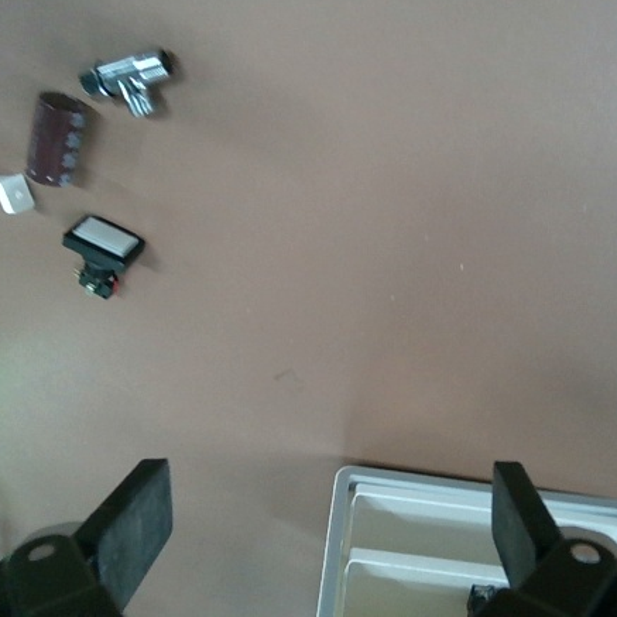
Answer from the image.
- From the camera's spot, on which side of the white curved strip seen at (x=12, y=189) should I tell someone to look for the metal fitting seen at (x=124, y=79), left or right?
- right
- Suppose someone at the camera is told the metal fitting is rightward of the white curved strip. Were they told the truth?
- yes
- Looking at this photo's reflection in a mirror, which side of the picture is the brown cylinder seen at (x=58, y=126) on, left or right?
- right
